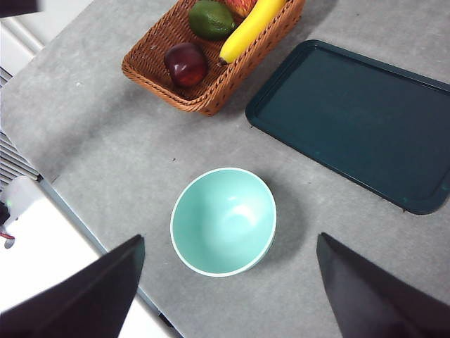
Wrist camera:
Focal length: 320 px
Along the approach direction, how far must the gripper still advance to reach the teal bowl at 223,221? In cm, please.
23.4
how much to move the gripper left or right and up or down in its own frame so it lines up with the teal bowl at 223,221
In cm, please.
left by 0.9; down by 12.9
